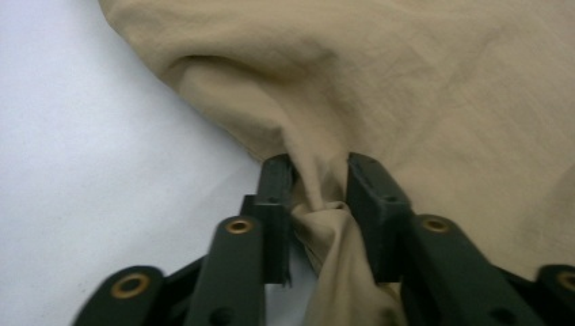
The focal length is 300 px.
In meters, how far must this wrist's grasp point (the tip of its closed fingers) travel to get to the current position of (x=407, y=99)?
0.05

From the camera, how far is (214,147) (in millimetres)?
124

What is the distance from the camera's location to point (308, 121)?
0.11 meters

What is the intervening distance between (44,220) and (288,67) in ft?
0.35

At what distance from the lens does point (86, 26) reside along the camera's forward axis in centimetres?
15.9

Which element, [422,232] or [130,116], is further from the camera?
[130,116]

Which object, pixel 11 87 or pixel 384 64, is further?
pixel 11 87

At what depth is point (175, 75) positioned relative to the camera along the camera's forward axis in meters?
0.11

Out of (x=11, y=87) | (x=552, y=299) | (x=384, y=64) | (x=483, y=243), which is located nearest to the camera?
(x=552, y=299)

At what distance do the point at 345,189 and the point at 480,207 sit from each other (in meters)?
0.04

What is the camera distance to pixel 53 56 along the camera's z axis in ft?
0.49

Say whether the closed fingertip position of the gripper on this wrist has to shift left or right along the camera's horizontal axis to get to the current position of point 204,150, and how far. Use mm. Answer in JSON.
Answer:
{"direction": "left", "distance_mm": 45}

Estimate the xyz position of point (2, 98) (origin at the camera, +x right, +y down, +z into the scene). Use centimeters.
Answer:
(-13.2, -3.0, 13.5)

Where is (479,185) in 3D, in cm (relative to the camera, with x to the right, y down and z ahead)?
(6.5, 0.8, 9.9)

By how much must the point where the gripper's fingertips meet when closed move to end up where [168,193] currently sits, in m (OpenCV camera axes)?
(-0.056, 0.004, 0.000)

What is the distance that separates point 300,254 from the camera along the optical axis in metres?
0.09

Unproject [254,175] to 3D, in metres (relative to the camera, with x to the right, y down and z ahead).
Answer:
(-0.013, 0.005, 0.112)

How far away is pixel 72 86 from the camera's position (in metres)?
0.14

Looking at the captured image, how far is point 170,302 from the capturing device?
0.06m

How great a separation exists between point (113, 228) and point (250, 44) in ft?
0.27

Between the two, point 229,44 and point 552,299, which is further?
point 229,44

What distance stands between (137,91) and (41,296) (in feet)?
0.29

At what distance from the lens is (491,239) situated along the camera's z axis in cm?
9.0

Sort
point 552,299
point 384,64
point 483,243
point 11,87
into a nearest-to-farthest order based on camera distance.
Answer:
point 552,299 → point 483,243 → point 384,64 → point 11,87

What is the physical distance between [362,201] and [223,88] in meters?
0.06

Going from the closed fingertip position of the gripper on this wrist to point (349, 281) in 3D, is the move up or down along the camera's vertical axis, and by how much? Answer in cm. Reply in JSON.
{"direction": "down", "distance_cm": 2.4}

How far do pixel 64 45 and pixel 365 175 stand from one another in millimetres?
167
